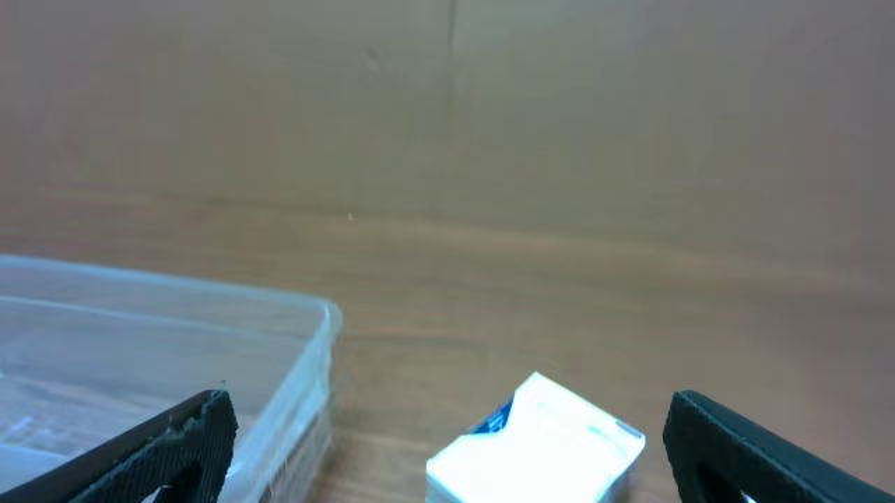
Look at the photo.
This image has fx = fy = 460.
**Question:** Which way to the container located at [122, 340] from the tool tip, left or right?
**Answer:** left

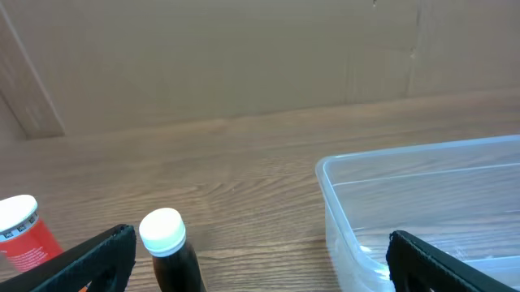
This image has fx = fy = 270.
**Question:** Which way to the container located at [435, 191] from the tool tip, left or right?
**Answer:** right

